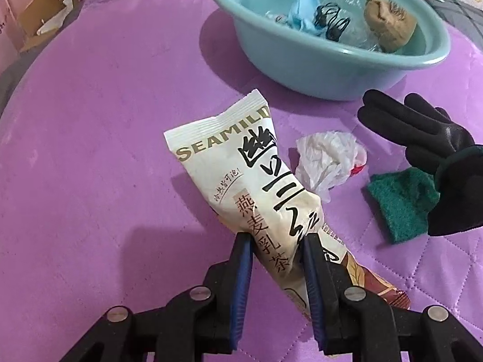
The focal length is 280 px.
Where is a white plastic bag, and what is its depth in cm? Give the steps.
Position in the image: (330, 157)
Endpoints: (303, 136), (347, 178)
Span in pixels = √((347 − 303)² + (178 − 136)²) = 61 px
Physical span ≈ 4.8 cm
Depth = focal length × physical span ÷ span in pixels = 280 × 4.8 ÷ 61 = 22.0 cm
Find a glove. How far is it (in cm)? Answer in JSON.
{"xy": [439, 147], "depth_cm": 17.2}
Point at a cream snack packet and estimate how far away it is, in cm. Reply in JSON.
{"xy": [229, 155], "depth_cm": 12.6}
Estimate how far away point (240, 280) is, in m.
0.088
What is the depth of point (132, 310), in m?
0.164
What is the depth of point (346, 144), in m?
0.222
